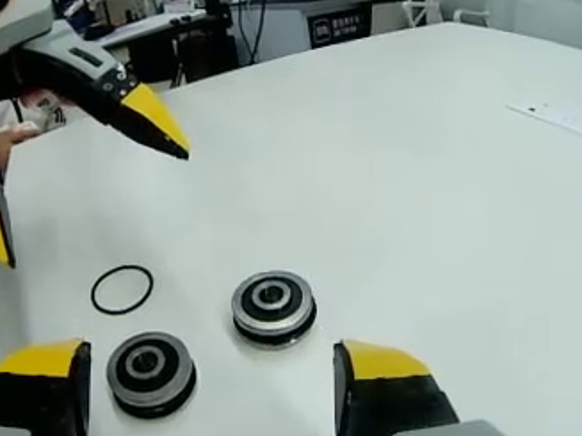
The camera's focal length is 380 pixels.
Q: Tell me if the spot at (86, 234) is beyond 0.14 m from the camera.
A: yes
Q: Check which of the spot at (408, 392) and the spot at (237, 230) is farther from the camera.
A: spot at (237, 230)
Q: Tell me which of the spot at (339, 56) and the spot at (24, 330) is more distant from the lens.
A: spot at (339, 56)
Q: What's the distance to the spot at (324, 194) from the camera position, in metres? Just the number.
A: 0.30
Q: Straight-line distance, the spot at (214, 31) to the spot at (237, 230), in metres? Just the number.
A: 0.67
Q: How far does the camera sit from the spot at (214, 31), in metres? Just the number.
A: 0.77
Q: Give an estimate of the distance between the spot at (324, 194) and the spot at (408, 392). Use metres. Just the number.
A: 0.23
